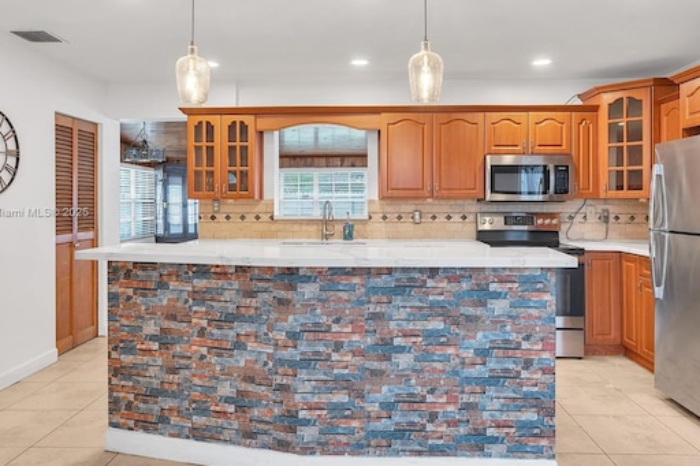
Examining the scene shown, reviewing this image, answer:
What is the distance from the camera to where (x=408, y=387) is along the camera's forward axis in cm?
263

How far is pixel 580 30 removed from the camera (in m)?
3.83

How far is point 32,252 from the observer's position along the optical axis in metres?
4.30

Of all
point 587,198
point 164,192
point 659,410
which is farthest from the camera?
point 164,192

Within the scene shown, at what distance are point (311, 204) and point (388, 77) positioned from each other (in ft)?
4.68

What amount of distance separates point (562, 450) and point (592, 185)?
110 inches

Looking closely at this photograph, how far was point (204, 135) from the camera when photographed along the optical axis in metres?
5.21

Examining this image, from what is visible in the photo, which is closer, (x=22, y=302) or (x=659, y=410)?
(x=659, y=410)

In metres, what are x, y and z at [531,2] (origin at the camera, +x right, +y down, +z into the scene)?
(1.10, -1.41, 3.31)

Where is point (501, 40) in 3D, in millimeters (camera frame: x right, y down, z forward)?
(1123, -1434, 4046)

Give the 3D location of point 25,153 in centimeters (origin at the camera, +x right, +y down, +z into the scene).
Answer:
(-249, -61, 421)

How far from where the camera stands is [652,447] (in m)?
3.02

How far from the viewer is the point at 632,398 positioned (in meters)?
3.78

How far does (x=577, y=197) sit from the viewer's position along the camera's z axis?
5.07 meters

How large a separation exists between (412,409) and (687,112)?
9.79ft

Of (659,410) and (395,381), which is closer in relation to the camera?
(395,381)

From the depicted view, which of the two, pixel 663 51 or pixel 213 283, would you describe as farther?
pixel 663 51

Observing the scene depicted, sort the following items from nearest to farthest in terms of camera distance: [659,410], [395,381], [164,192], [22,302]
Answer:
[395,381]
[659,410]
[22,302]
[164,192]

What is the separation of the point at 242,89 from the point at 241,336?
333 centimetres

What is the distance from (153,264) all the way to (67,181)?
8.38 feet

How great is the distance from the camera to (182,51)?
170 inches

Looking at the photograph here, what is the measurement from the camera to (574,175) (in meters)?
5.01

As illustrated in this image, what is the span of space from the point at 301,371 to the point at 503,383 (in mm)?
956
